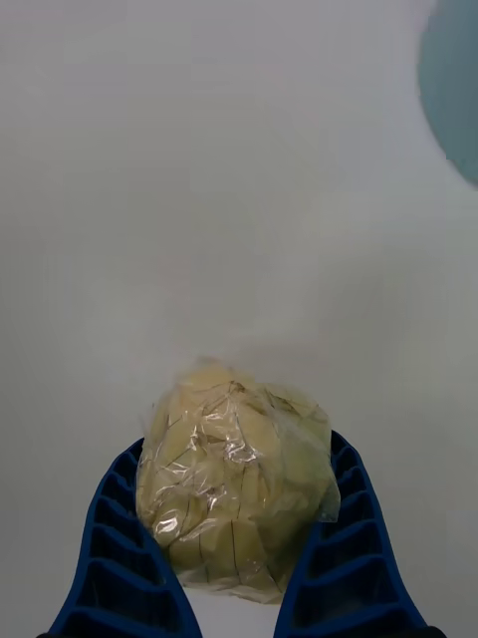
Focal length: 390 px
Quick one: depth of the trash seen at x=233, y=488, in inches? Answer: 3.6 inches
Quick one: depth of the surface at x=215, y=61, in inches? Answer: 7.6 inches
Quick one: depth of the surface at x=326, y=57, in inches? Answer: 7.7 inches
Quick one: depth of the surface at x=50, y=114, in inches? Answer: 7.4 inches
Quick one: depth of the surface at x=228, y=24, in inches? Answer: 7.7 inches
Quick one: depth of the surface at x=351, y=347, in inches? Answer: 7.6 inches
